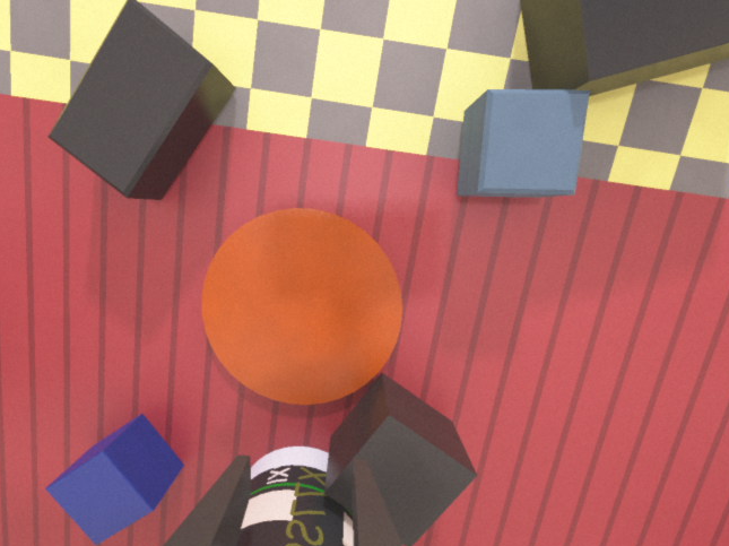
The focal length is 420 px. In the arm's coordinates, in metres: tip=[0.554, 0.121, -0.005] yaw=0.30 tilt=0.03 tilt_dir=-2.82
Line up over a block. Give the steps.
Block: pixel (400, 457)
Going straight down, the gripper lands at: (318, 390)
Gap right in the picture ≈ 0.034 m
Gap up in the picture ≈ -0.007 m
Picture right, in the arm's axes = (cos(yaw), sin(yaw)) = (cos(0.30), sin(0.30)) = (0.955, 0.296)
Picture up, in the arm's axes = (-sin(yaw), cos(yaw)) = (-0.296, 0.955)
Move = gap right * picture right + gap up * picture up = 0.034 * (0.955, 0.296) + (-0.007) * (-0.296, 0.955) = (0.035, 0.003) m
Goal = tip + move = (0.554, 0.121) + (0.035, 0.003) = (0.589, 0.124) m
Length of the move = sqrt(0.035^2 + 0.003^2) = 0.035 m
Already lined up (within 0.02 m)? 0.035 >= 0.02, so no
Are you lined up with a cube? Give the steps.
Cube: pixel (116, 479)
Going straight down, the gripper lands at: (318, 390)
Gap right in the picture ≈ -0.079 m
Gap up in the picture ≈ -0.030 m
Picture right, in the arm's axes = (cos(yaw), sin(yaw)) = (cos(0.30), sin(0.30)) = (0.955, 0.296)
Picture up, in the arm's axes = (-sin(yaw), cos(yaw)) = (-0.296, 0.955)
Move = gap right * picture right + gap up * picture up = -0.079 * (0.955, 0.296) + (-0.030) * (-0.296, 0.955) = (-0.067, -0.052) m
Goal = tip + move = (0.554, 0.121) + (-0.067, -0.052) = (0.487, 0.069) m
Length of the move = sqrt((-0.067)^2 + (-0.052)^2) = 0.085 m
Lined up (within 0.02 m)? 0.085 >= 0.02, so no
